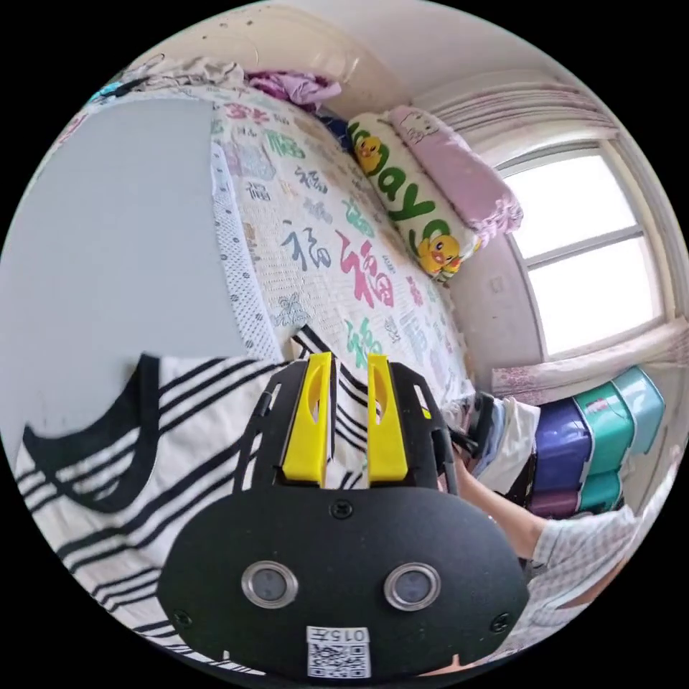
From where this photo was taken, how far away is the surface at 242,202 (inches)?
11.1 in
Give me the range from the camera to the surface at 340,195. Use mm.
545 mm
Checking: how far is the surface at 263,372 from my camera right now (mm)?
252 mm
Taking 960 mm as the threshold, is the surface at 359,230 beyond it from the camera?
no
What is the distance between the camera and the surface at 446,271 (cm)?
94.8 cm
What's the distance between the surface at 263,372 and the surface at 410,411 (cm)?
21.8 cm
